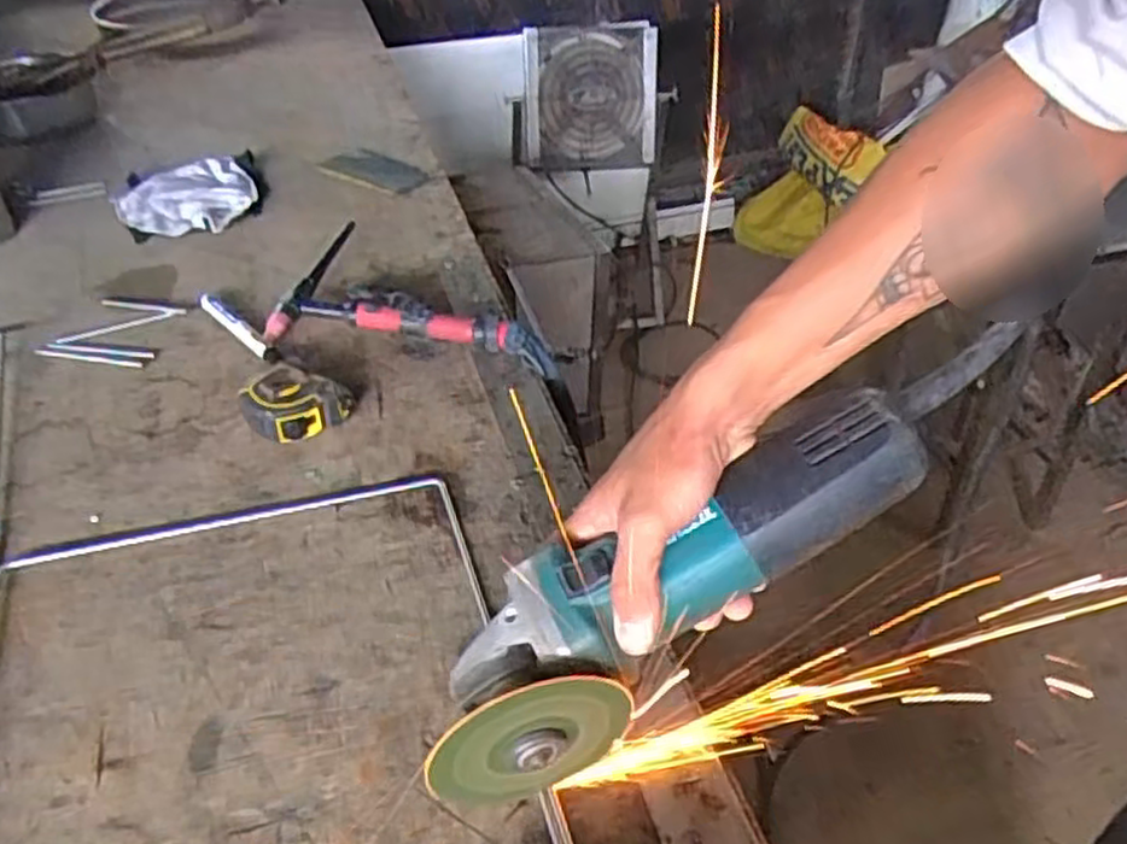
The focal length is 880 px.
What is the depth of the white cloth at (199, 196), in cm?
98.9
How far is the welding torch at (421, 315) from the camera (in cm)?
81.2
